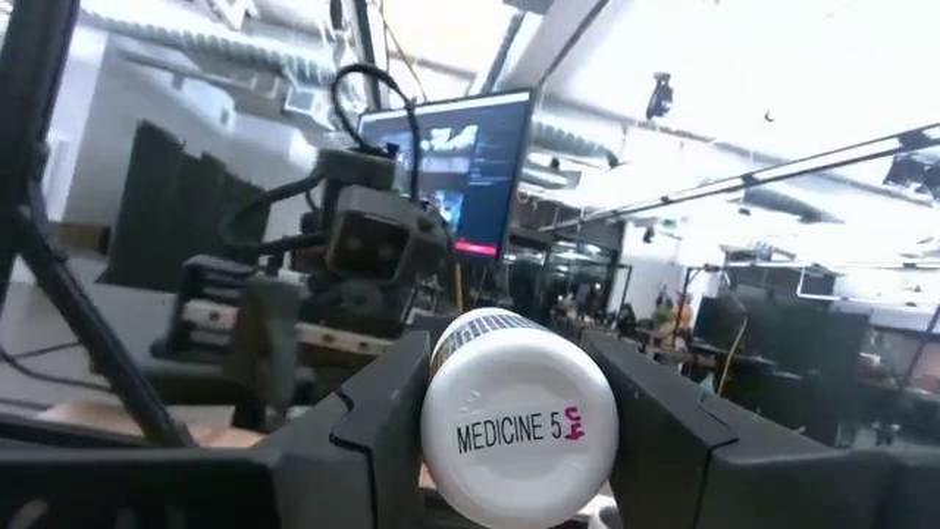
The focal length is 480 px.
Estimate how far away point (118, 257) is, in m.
4.439
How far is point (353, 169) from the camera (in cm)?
32.6
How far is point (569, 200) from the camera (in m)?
5.001
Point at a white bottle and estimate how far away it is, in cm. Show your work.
Position in the image: (520, 428)
Edge pixels: (422, 418), (617, 418)
Size in pixels = 617 - 422 = 195 px
Physical size ≈ 3.4 cm
Depth = focal length · physical size / size in pixels = 480 · 3.4 / 195 = 8.4 cm
